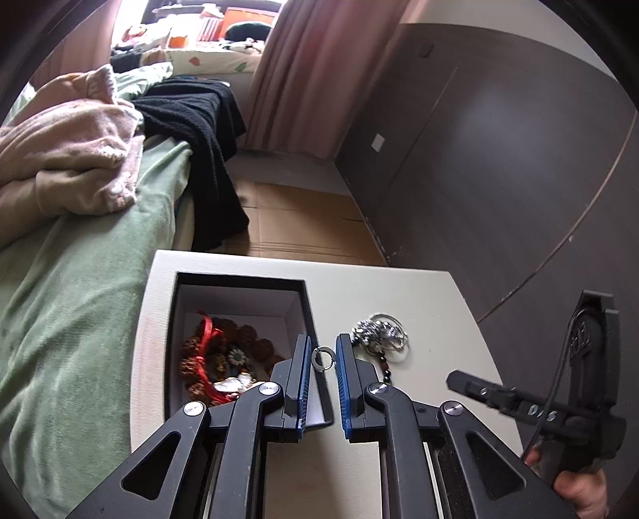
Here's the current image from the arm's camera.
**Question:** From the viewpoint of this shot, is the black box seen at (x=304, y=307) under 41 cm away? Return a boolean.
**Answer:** True

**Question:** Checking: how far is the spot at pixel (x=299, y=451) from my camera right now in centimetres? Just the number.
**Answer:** 15.7

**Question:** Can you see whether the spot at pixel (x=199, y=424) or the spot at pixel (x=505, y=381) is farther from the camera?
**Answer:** spot at pixel (x=505, y=381)

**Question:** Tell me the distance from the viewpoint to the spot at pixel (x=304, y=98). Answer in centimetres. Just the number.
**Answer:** 112.1

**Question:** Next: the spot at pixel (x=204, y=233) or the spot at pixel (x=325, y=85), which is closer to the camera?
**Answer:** spot at pixel (x=204, y=233)

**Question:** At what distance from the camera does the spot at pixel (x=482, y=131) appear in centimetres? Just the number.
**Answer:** 57.5

